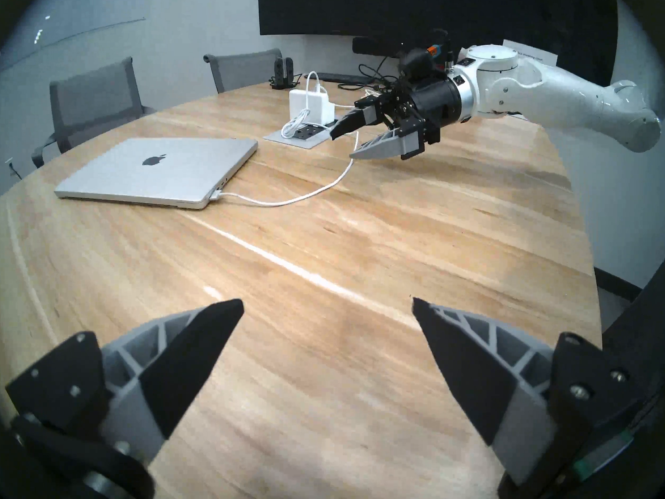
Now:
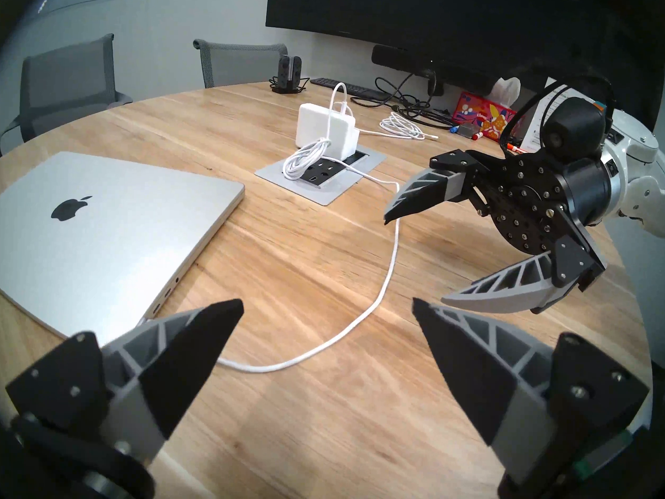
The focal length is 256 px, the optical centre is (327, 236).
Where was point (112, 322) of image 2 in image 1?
[197, 191]
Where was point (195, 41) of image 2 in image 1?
[205, 56]
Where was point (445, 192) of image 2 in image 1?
[364, 119]
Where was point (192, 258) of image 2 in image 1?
[231, 173]
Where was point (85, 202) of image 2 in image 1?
[163, 156]
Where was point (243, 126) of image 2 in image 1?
[253, 114]
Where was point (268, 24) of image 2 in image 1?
[262, 33]
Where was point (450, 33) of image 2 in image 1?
[414, 17]
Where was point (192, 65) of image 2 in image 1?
[201, 78]
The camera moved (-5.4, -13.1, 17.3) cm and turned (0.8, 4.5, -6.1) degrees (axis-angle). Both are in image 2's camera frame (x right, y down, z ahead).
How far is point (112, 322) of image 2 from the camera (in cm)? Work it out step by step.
In image 1: (197, 191)
Lens distortion: too large to triangulate
Estimated depth ≈ 14.5 cm
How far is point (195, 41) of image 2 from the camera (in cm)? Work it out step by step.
In image 1: (205, 56)
Lens distortion: too large to triangulate
Estimated depth ≈ 73.8 cm
